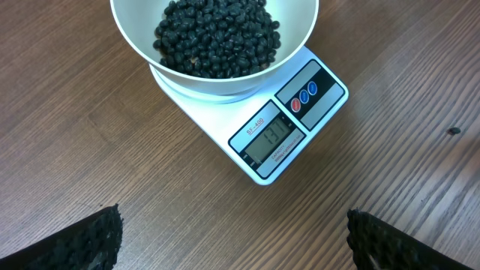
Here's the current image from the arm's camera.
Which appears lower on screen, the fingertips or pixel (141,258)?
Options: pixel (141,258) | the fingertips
pixel (141,258)
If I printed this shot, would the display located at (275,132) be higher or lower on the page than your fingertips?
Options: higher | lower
higher
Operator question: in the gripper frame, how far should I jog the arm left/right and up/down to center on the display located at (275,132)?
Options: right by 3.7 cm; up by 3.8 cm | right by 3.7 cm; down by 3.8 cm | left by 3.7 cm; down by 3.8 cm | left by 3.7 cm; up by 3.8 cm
right by 3.7 cm; down by 3.8 cm
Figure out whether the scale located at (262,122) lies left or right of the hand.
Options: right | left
right
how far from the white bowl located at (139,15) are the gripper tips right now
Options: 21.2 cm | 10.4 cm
21.2 cm
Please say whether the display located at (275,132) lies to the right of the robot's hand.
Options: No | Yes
Yes
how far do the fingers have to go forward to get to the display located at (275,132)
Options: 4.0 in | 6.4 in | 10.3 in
6.4 in
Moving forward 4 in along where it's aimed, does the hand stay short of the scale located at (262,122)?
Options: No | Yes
Yes
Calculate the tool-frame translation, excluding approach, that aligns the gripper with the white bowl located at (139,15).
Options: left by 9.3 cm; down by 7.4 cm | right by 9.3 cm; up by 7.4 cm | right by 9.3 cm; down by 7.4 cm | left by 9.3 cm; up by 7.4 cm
left by 9.3 cm; up by 7.4 cm
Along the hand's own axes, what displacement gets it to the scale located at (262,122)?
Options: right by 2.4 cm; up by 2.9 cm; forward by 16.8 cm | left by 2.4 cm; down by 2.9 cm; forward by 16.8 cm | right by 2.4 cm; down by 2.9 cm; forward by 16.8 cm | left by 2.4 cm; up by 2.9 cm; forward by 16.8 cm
right by 2.4 cm; down by 2.9 cm; forward by 16.8 cm
